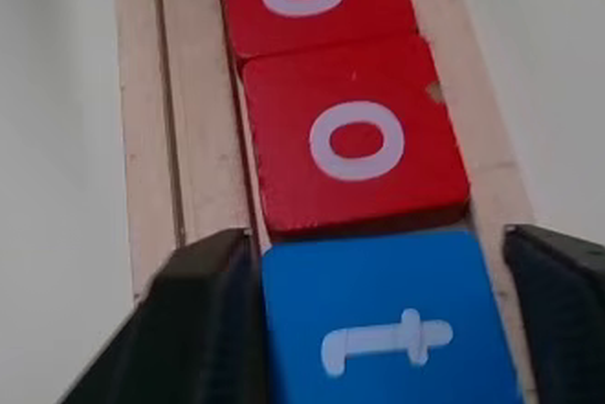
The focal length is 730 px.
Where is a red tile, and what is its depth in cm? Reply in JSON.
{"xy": [351, 127], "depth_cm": 10.6}
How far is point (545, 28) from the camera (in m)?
0.130
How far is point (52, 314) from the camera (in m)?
0.111
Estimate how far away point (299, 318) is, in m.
0.097
